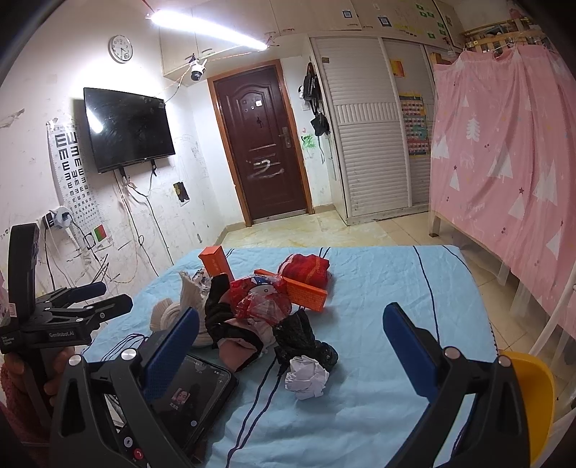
nearer to lens (pixel (245, 226) / pixel (152, 208)) = pixel (152, 208)
depth of pixel (359, 237) (feet) = 6.6
depth to pixel (461, 139) (feet) = 3.5
